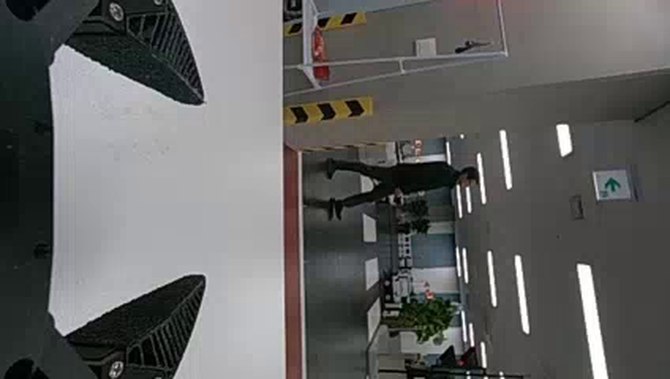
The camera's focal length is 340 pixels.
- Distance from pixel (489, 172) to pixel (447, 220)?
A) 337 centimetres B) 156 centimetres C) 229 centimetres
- A
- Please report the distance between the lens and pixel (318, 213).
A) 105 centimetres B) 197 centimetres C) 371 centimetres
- C
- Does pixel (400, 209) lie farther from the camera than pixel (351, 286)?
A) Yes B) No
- A
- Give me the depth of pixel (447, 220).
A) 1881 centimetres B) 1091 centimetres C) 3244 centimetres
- B
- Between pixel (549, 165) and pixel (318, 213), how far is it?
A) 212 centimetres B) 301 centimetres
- B
